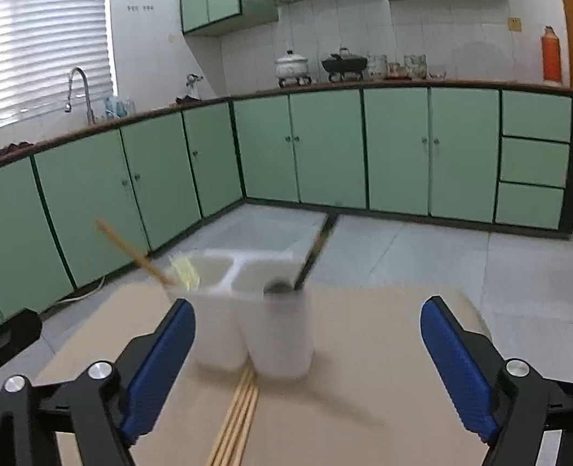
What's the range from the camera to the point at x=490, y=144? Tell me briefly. 1.38 metres.
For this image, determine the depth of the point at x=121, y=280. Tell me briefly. Maybe 1.60 metres.
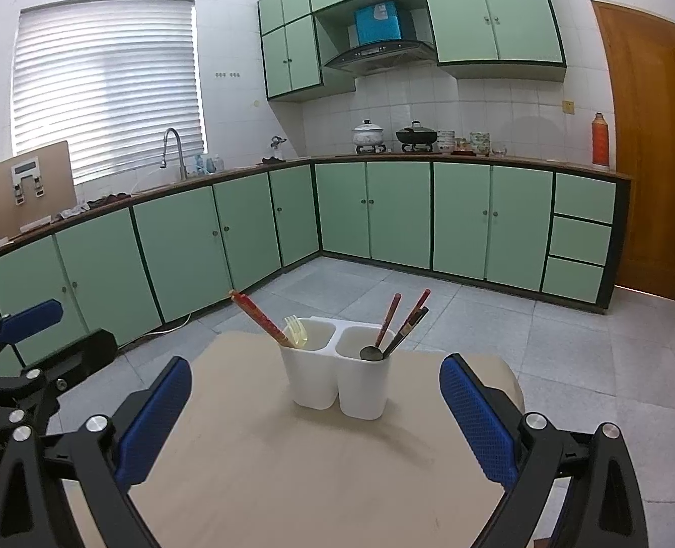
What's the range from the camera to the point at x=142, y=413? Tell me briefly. 0.08 metres.
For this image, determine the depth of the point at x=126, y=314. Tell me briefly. Maybe 1.35 metres.
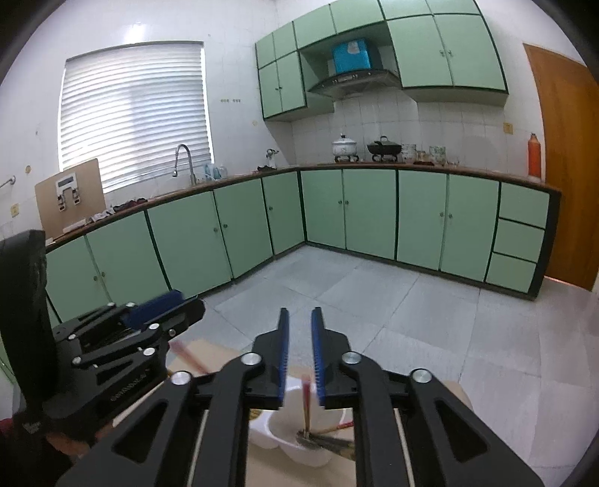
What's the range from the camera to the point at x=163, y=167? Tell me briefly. 1.62 metres.
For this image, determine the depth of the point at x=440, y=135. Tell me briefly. Maybe 1.50 metres.
